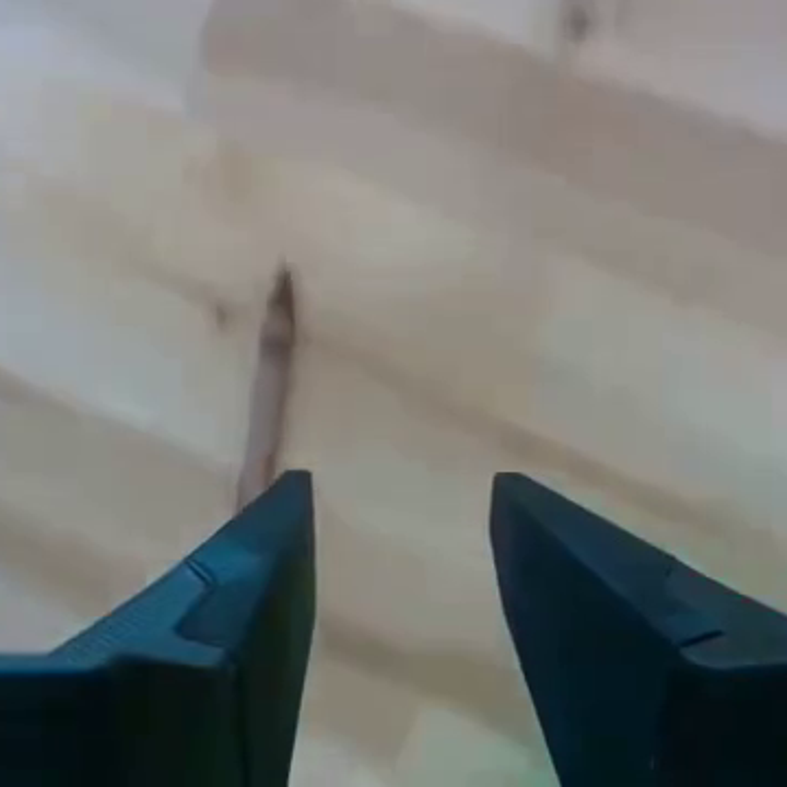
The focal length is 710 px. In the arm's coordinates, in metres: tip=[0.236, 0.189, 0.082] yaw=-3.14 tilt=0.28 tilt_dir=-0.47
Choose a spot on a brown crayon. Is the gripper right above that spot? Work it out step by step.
Brown crayon: pixel (265, 394)
Going straight down, the gripper lands at: (471, 385)
Gap right in the image ≈ -0.059 m
Gap up in the image ≈ -0.006 m
Image right, in the arm's axes = (cos(yaw), sin(yaw)) = (cos(-3.14), sin(-3.14)) = (-1.000, -0.002)
Image up, in the arm's axes = (-sin(yaw), cos(yaw)) = (0.002, -1.000)
Move = gap right × image right + gap up × image up = -0.059 × (-1.000, -0.002) + (-0.006) × (0.002, -1.000) = (0.059, 0.006) m
New position = tip + move = (0.236, 0.189) + (0.059, 0.006) = (0.295, 0.195) m
Length of the move = √(0.059² + 0.006²) = 0.059 m
Lined up (within 0.02 m)? 0.059 ≥ 0.02, so no
